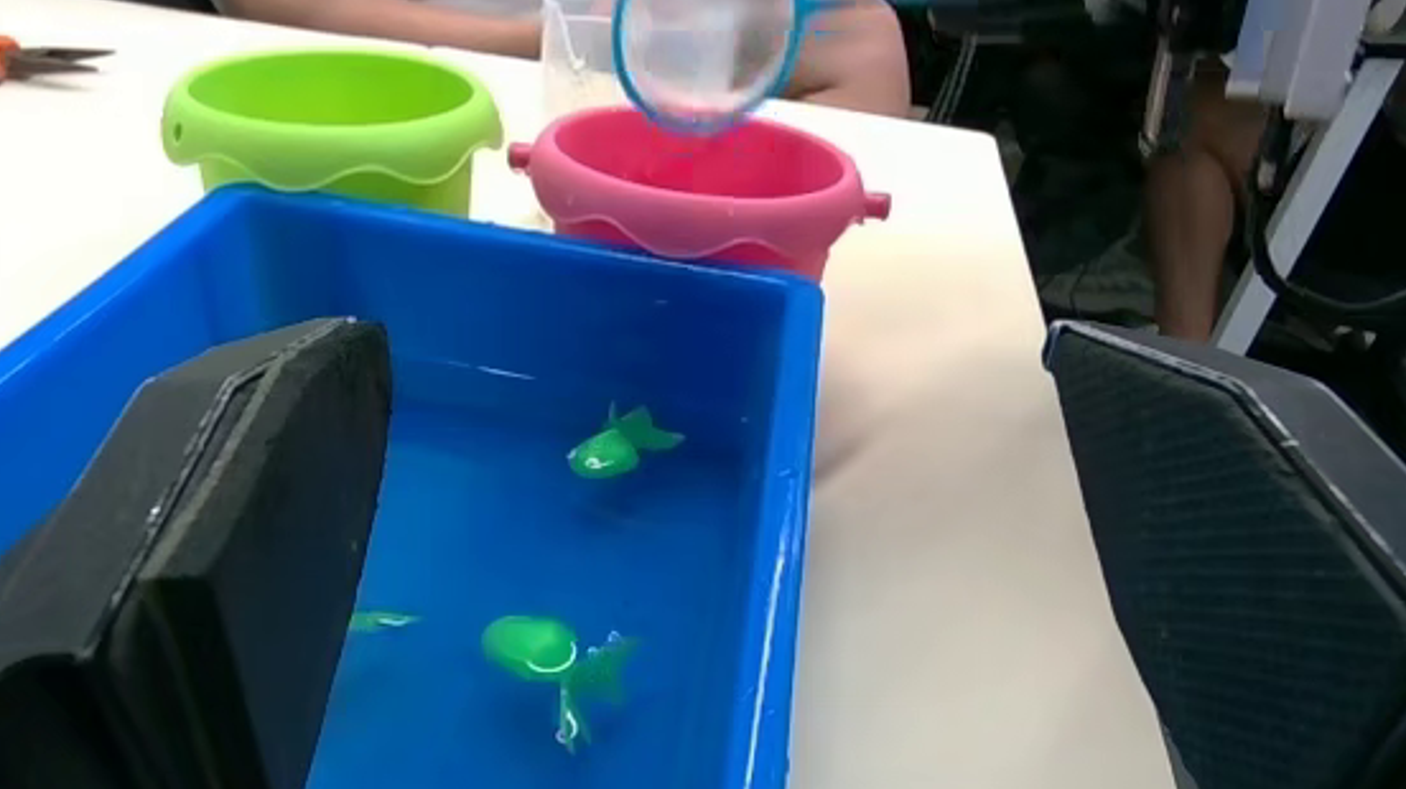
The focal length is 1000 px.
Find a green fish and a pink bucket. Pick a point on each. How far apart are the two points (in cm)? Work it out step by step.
Green fish: pixel (610, 454), depth ~ 30.8 cm
Pink bucket: pixel (688, 217), depth ~ 29.8 cm
Offset in the image plane ~ 7.5 cm
Depth offset = 30.8 - 29.8 = 1.0 cm
Total distance = sqrt(offset in the image plane**2 + depth offset**2) = sqrt(7.5**2 + 1.0**2) = 7.6 cm
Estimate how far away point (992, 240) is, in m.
0.496
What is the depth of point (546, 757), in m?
0.222
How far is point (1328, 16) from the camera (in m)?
0.280
